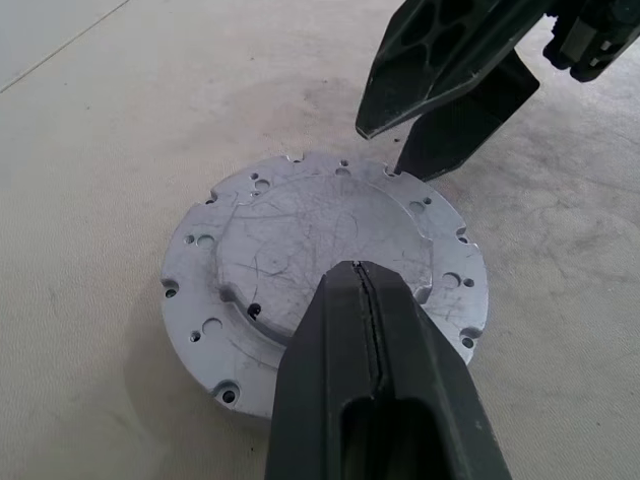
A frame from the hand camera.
Work out how far the spot at pixel x=35, y=297 is from the camera's viewpoint.
A: 12 centimetres B: 18 centimetres C: 27 centimetres
A
Work out how far the spot at pixel x=508, y=363 is from the camera's viewpoint.
A: 3 centimetres B: 11 centimetres C: 6 centimetres
B
Work out how far the spot at pixel x=54, y=160 is from the camera's viewpoint.
A: 31 centimetres B: 118 centimetres C: 16 centimetres D: 60 centimetres
C
Work out how far the spot at pixel x=489, y=376 is from the camera's viewpoint.
A: 20 centimetres B: 11 centimetres
B
Work out how far the spot at pixel x=103, y=417 is from the camera's viewpoint.
A: 21 centimetres B: 5 centimetres C: 42 centimetres D: 10 centimetres
D
Work out how far the spot at pixel x=240, y=443 is from the camera's viewpoint.
A: 3 centimetres B: 5 centimetres C: 10 centimetres
C
Where along the depth axis is the spot at pixel x=389, y=313, counting from the camera?
A: 7 centimetres B: 13 centimetres
A
In three-dimensional space, how far apart are the spot at pixel x=508, y=363 and the spot at pixel x=389, y=313?
A: 6 centimetres B: 19 centimetres C: 11 centimetres
A
